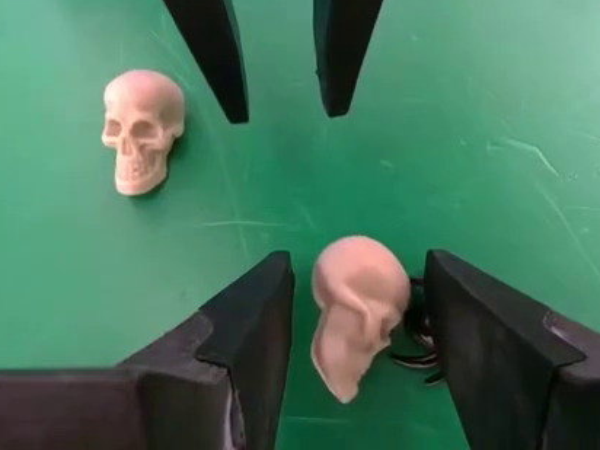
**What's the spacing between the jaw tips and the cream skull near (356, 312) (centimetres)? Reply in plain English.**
Straight-line range from the fingertips to the cream skull near (356, 312): 1.0 centimetres.

